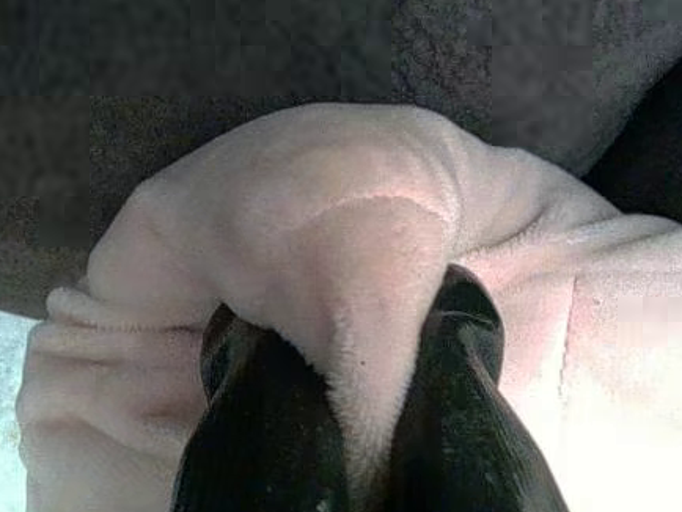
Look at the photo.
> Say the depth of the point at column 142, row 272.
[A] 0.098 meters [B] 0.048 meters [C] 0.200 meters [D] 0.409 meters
A
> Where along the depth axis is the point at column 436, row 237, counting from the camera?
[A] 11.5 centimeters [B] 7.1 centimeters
B
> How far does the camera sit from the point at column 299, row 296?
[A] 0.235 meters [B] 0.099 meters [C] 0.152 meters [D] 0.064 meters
D
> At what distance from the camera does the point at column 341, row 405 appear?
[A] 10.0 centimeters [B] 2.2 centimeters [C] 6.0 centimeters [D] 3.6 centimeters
C
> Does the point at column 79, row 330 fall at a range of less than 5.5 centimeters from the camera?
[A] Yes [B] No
B
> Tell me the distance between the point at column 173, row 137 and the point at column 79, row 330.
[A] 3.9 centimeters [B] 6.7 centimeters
A
